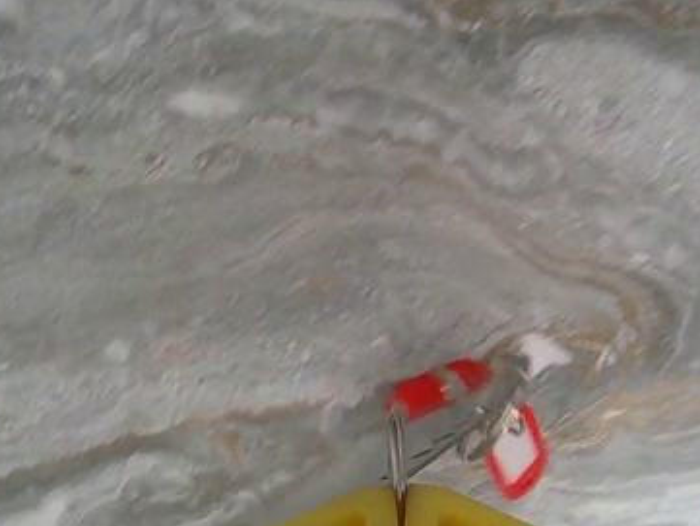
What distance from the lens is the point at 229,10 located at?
1.112 ft

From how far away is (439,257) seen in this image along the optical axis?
31.8cm

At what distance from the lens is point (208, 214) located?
333mm

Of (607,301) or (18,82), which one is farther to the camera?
(18,82)

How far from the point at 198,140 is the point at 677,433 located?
23.5cm

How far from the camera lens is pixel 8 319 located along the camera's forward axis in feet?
1.123

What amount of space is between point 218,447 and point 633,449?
6.74 inches

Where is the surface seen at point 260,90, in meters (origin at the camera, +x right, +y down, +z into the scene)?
(-0.039, -0.076, 0.334)

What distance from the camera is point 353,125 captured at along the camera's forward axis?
12.89 inches

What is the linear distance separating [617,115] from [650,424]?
0.419ft

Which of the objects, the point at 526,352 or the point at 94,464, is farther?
the point at 94,464

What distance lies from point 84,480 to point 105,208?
11.7cm

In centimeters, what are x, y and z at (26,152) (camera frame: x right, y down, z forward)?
(-14.5, -5.0, 34.7)

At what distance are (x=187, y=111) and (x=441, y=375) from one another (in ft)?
0.522

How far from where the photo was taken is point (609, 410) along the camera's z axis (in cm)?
30.5

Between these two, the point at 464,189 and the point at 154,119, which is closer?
the point at 464,189

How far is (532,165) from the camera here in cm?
31.6

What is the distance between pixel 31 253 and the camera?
34.3cm

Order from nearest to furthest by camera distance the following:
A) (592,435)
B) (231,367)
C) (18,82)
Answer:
(592,435) < (231,367) < (18,82)

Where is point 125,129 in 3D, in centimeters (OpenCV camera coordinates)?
(-10.0, -6.0, 34.1)

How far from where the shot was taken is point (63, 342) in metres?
0.338

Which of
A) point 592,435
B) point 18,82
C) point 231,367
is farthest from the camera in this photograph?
point 18,82
